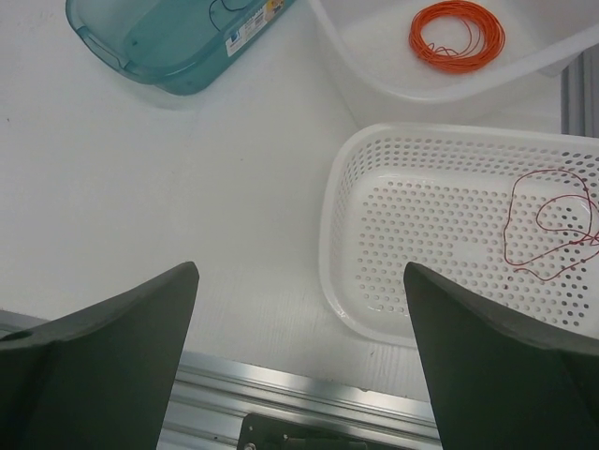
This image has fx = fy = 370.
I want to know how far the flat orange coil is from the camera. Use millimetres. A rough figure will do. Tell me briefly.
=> About 543 mm from the camera.
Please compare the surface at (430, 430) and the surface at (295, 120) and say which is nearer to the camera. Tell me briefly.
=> That would be the surface at (430, 430).
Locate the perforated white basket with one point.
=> (374, 234)
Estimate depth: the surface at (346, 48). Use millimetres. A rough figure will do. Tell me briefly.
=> I'd estimate 377 mm.
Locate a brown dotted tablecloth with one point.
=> I can't answer that: there isn't a brown dotted tablecloth in the photo.
